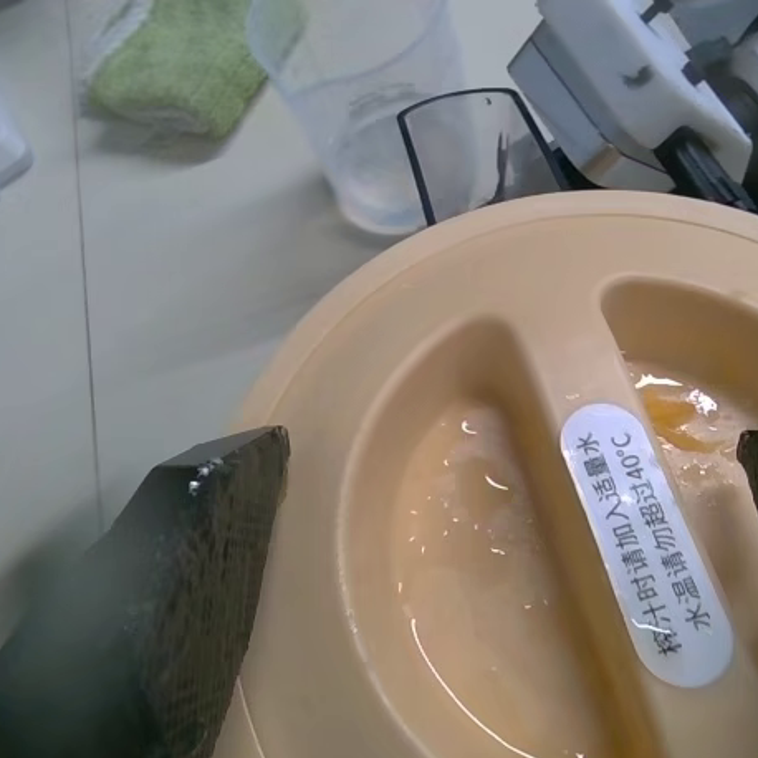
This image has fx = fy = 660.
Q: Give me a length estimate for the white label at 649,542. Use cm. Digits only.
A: 4.1
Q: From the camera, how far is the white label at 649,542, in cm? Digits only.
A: 9.1
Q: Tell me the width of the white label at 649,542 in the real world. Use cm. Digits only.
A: 1.3
